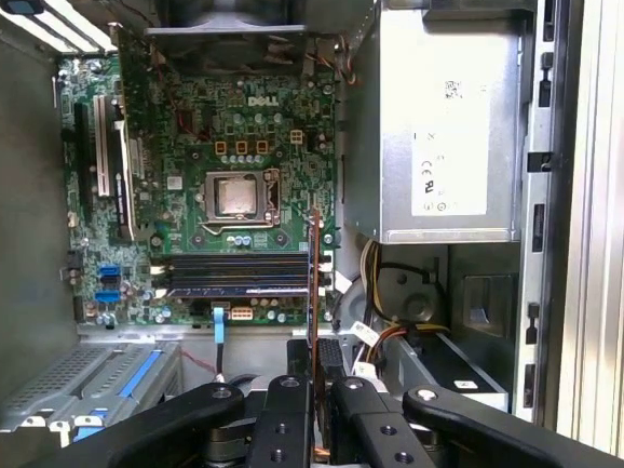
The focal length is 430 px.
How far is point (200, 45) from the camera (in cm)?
26.2
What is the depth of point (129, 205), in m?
0.318
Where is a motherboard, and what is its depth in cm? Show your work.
Position in the image: (200, 177)
Endpoints: (66, 180), (336, 175)
Size in pixels = sqrt((336 - 66)**2 + (180 - 175)**2) = 270 px
Real size ~ 24.5 cm
Distance = focal length * real size / size in pixels = 430 * 24.5 / 270 = 39.0 cm
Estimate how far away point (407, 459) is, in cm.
8.1
